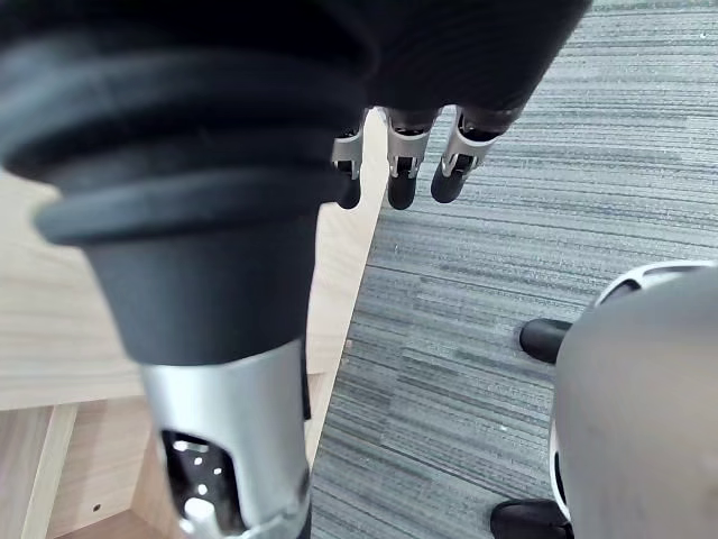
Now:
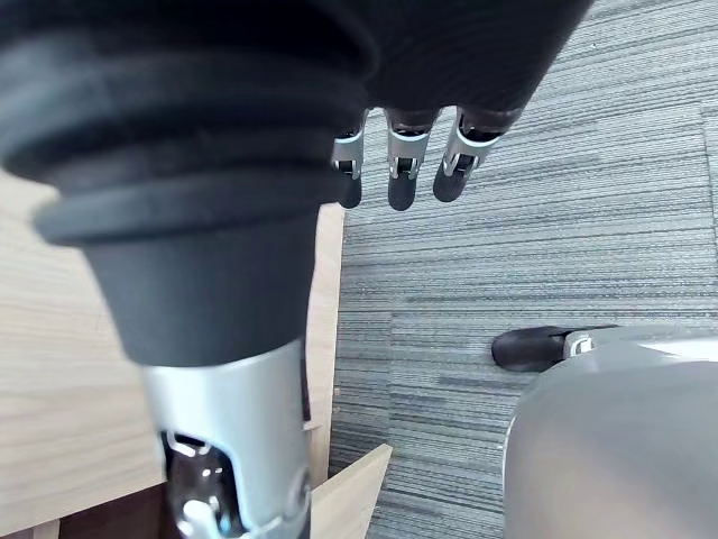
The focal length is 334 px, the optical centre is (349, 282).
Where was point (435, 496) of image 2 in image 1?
[427, 462]
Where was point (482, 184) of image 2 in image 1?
[549, 160]
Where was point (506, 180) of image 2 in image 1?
[576, 160]
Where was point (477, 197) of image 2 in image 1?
[540, 172]
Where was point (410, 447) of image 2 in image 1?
[411, 411]
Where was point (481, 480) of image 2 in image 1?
[476, 455]
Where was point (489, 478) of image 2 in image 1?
[484, 456]
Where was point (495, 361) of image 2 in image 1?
[520, 345]
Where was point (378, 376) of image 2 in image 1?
[394, 337]
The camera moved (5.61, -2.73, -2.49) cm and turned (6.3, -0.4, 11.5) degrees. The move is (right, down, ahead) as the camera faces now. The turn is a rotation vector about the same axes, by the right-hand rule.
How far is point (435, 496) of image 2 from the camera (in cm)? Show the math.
Same point in image 1: (427, 462)
Lens distortion: small
Corrected for the turn = (427, 462) rotated by (-6.3, 0.4, -11.5) degrees = (475, 491)
Disparity in x = 475 - 435 = 40 px
Pixels from centre = 475 - 349 = 126 px
Depth = (focal length * move right - pixels from centre * move ahead) / disparity = (334 * 5.61 - 126 * (-2.49)) / 40 = (1873.74 - (-313.74)) / 40 = 2187.48 / 40 = 54.7 cm
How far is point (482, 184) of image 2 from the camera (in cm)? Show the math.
Same point in image 1: (549, 160)
Lens distortion: small
Corrected for the turn = (549, 160) rotated by (-6.3, 0.4, -11.5) degrees = (520, 164)
Disparity in x = 520 - 482 = 38 px
Pixels from centre = 520 - 349 = 171 px
Depth = (focal length * move right - pixels from centre * move ahead) / disparity = (334 * 5.61 - 171 * (-2.49)) / 38 = (1873.74 - (-425.79)) / 38 = 2299.53 / 38 = 60.5 cm
